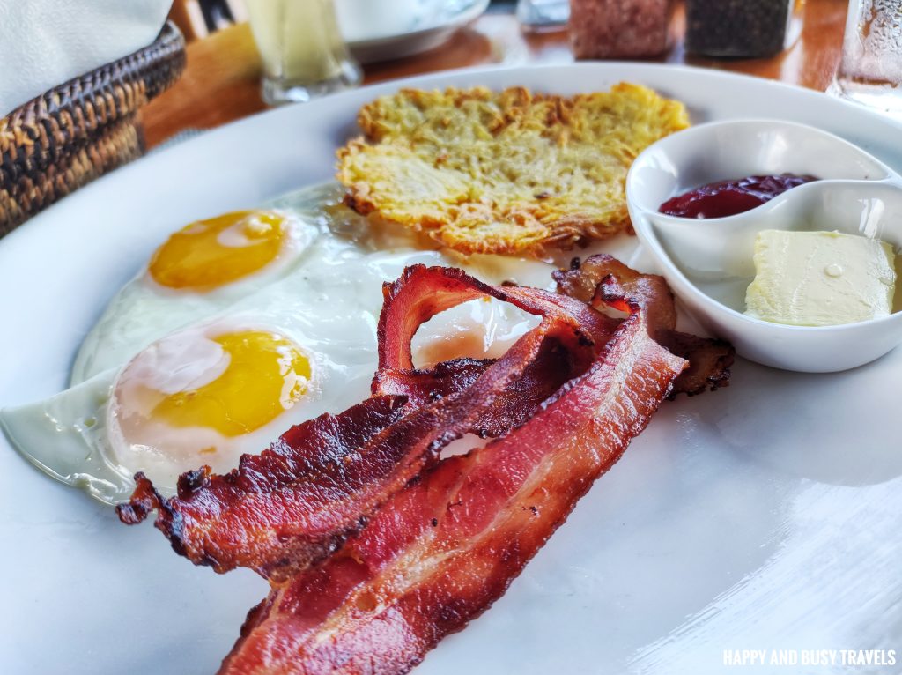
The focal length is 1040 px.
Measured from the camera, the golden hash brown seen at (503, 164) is 311 mm away.
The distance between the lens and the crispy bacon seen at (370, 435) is 219 mm.
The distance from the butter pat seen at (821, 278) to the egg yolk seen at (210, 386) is 142 mm.
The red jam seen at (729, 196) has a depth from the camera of 268 mm.
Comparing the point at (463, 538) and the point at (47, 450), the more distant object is the point at (47, 450).
